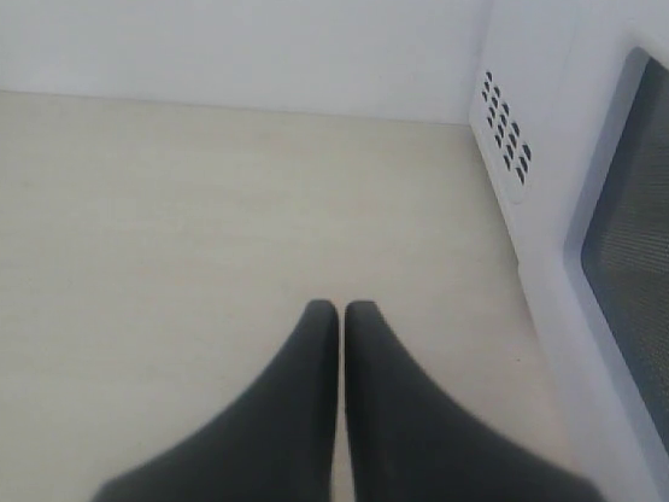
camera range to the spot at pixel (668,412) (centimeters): 24.8
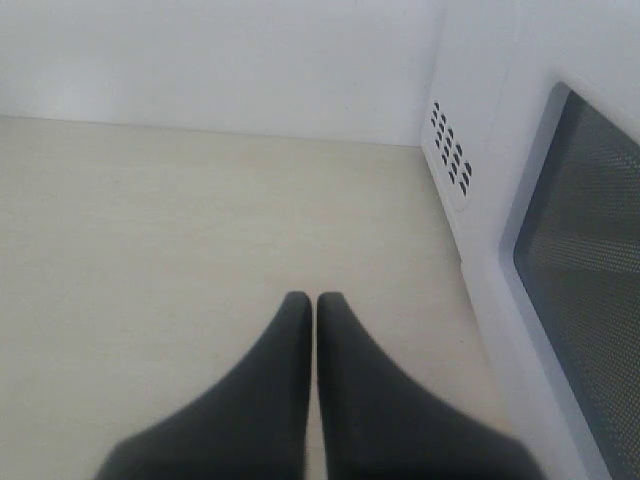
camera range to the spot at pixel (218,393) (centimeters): 7.1
